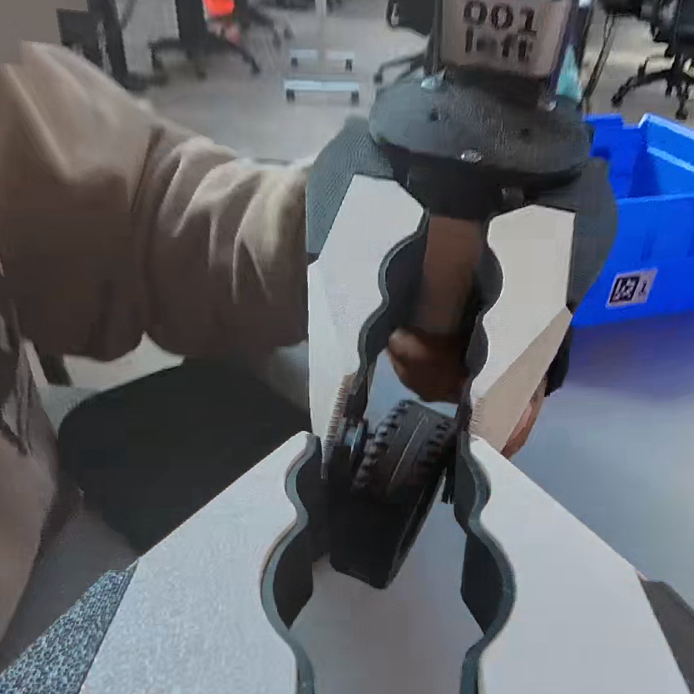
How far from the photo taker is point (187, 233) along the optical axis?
0.398m

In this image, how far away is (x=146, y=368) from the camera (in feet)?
1.586

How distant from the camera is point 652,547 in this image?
33.1cm

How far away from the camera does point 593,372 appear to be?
485mm

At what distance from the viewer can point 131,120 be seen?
418 mm

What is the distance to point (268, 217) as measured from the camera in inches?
14.83
